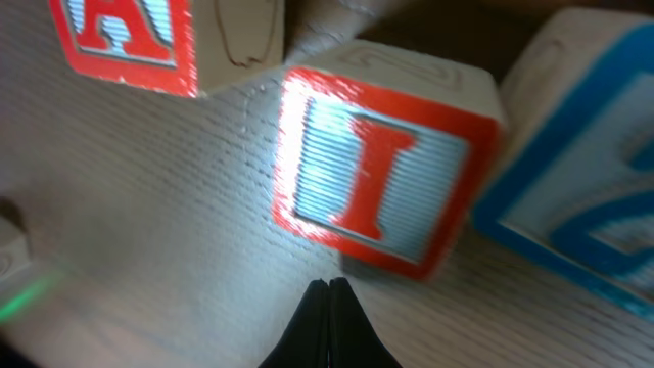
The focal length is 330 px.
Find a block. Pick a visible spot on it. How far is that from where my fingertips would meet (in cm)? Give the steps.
Where the fingertips would meet: at (323, 304), depth ≈ 9.5 cm
Block: at (391, 126), depth ≈ 4.3 cm
Ahead = object depth - fingertip depth = 4.3 - 9.5 = -5.2 cm
Right of the fingertips ≈ 0.9 cm
Down from the fingertips ≈ -4.2 cm
Straight-line distance = √(ahead² + right² + down²) = √((-5.2)² + 0.9² + (-4.2)²) = 6.7 cm
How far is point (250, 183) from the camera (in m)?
0.099
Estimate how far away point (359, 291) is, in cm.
10.5
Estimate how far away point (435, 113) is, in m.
0.040
